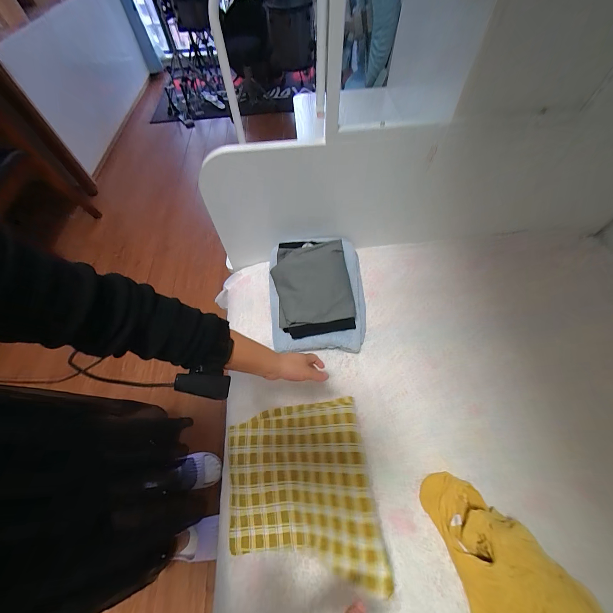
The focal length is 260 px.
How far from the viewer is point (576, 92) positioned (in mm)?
523

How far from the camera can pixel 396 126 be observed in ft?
1.855

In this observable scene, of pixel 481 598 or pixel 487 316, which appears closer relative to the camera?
pixel 481 598

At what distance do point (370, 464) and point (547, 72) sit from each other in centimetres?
83.2

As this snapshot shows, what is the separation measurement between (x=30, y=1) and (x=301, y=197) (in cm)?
239.7

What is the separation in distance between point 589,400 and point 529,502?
27.5 centimetres

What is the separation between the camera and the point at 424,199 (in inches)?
29.67

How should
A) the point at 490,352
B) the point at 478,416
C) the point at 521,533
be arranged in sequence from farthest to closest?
1. the point at 490,352
2. the point at 478,416
3. the point at 521,533

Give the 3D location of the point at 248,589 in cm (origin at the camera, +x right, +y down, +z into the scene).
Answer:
(-10.4, 50.9, 47.4)

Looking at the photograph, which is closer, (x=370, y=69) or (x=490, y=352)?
(x=490, y=352)

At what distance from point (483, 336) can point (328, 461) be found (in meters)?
0.524

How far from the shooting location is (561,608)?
40.9cm

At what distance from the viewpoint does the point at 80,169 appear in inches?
65.50

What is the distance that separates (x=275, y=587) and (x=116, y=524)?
38.3 centimetres

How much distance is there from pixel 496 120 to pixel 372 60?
840 mm

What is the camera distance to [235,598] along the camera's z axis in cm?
47.0

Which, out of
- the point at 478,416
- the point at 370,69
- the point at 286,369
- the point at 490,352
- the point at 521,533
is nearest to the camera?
the point at 286,369

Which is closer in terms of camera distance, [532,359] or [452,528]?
[452,528]

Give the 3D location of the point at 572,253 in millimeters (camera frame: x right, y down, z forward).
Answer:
(786, -157, 777)

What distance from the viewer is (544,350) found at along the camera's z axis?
66.7 cm

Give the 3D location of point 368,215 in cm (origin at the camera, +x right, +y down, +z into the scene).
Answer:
(18.8, -27.6, 79.6)

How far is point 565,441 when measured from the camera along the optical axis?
0.573 meters

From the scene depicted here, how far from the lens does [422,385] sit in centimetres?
64.8
